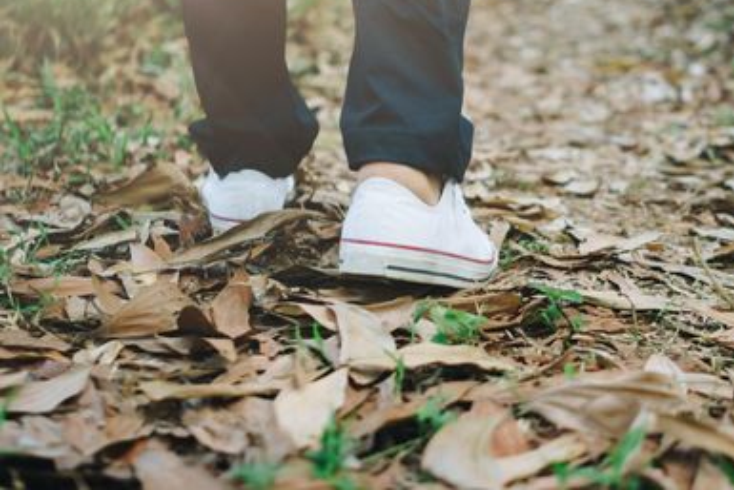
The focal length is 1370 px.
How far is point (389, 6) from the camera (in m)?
1.221
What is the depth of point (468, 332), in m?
1.166
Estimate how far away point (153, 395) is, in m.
1.041
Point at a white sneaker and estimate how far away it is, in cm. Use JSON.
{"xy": [414, 237], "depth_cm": 122.1}
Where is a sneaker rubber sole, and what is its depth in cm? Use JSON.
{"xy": [412, 265], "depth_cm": 122.9}
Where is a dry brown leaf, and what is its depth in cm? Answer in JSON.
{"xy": [609, 401], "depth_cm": 103.3}
